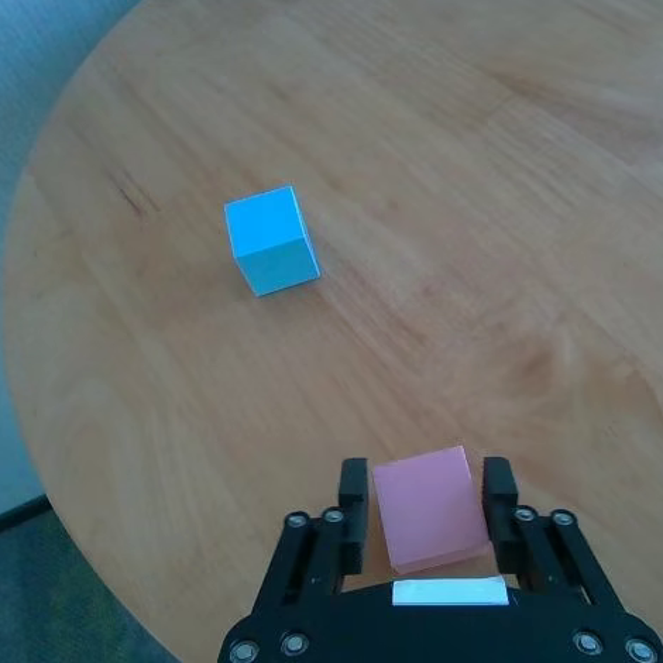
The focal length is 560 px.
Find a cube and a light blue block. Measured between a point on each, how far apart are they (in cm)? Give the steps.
Cube: pixel (433, 522), depth: about 16.8 cm
Light blue block: pixel (274, 254), depth: about 22.8 cm
Gap across the image: about 10.8 cm
Depth gap = 22.8 - 16.8 = 6.0 cm
Straight-line distance = sqrt(gap across the image^2 + depth gap^2) = sqrt(10.8^2 + 6.0^2) = 12.4 cm
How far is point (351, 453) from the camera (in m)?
0.209
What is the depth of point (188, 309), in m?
0.250
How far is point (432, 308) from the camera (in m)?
0.236
